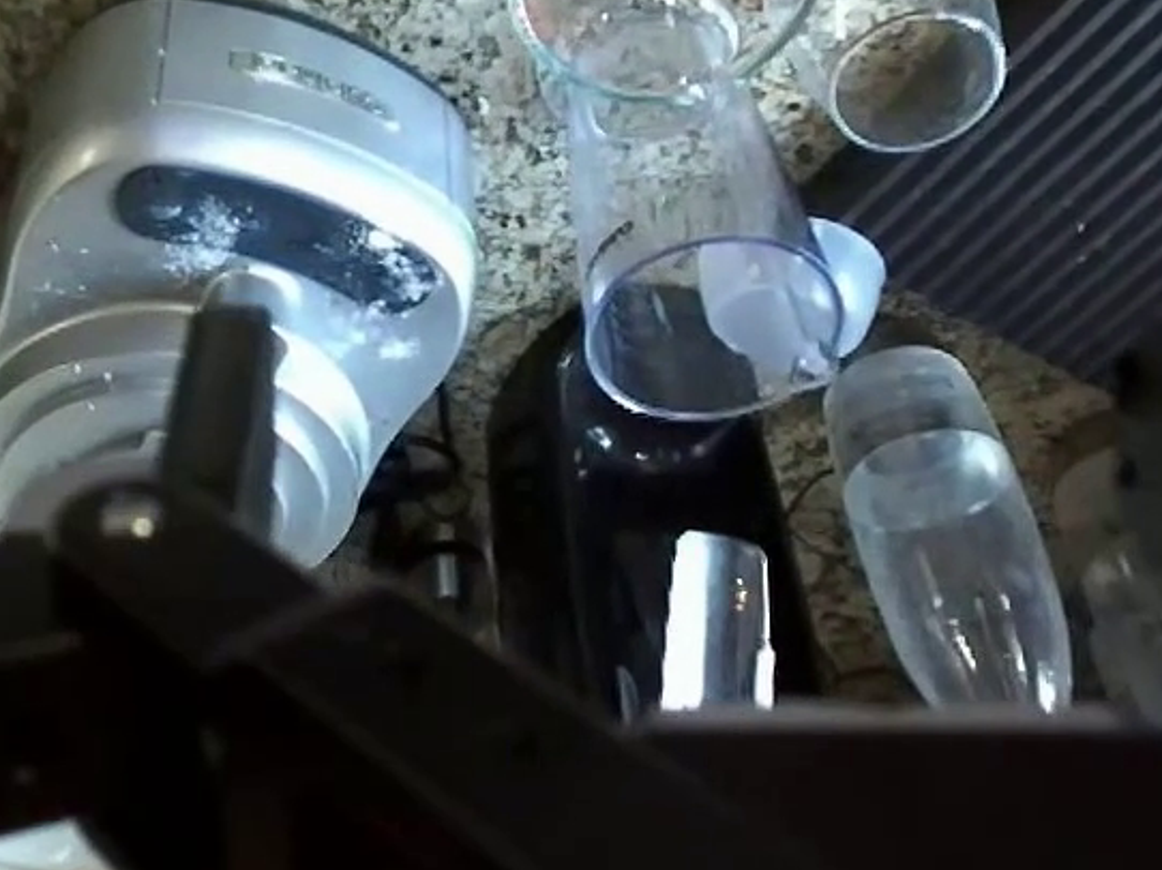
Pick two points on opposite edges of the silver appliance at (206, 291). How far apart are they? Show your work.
Actual size ≈ 19.4 cm
Edges: (5, 232), (449, 363)
Apparent size = sqrt((449 - 5)^2 + (363 - 232)^2) = 463 px
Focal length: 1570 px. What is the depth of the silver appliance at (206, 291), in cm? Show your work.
Depth = focal length * actual size / apparent size = 1570 * 19.4 / 463 = 65.8 cm
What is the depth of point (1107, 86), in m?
0.729
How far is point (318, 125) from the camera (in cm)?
63.9
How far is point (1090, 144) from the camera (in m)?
0.752
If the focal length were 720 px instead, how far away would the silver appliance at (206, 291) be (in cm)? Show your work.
Depth = focal length * actual size / apparent size = 720 * 19.4 / 463 = 30.2 cm
